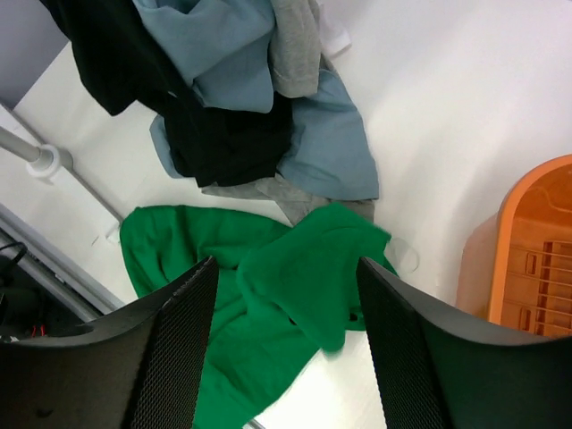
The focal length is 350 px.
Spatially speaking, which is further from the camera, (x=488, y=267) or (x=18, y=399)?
(x=488, y=267)

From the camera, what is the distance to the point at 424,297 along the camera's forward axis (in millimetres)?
98

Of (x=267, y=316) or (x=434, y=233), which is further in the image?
(x=434, y=233)

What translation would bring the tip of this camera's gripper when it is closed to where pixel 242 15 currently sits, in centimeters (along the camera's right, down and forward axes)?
(-3.6, -18.2, 12.9)

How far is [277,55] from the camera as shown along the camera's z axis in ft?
1.134

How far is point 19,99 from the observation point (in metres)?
0.600

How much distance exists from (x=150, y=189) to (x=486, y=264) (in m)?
0.438

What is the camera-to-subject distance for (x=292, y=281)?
0.351m

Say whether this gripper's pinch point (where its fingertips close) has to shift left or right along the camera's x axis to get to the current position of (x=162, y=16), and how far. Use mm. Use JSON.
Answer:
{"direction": "left", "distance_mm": 80}

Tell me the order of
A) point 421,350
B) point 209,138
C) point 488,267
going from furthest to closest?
1. point 209,138
2. point 488,267
3. point 421,350

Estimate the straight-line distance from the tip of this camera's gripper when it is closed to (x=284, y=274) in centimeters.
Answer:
20.3

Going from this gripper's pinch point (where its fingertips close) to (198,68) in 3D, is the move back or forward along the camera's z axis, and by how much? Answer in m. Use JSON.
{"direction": "forward", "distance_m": 0.117}

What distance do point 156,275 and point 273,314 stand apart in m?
0.162

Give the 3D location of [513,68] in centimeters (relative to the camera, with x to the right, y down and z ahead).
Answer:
(31.0, -20.8, 47.9)

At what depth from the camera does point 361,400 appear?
41.0 centimetres

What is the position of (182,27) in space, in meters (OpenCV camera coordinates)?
(-0.072, -0.129, 0.234)

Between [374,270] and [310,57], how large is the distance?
1.016 ft

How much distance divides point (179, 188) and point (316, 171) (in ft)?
0.673

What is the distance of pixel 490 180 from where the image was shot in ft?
1.470

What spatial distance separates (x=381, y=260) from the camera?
396 mm

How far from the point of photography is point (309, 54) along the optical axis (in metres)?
0.364

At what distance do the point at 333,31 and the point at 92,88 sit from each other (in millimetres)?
339

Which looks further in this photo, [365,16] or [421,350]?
[365,16]

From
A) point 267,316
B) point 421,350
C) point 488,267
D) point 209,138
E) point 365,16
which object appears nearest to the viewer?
point 421,350

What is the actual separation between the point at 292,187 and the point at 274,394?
25.4 cm

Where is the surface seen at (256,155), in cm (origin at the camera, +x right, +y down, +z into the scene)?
(-4.0, -7.4, 41.8)

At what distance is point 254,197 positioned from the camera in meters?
0.484
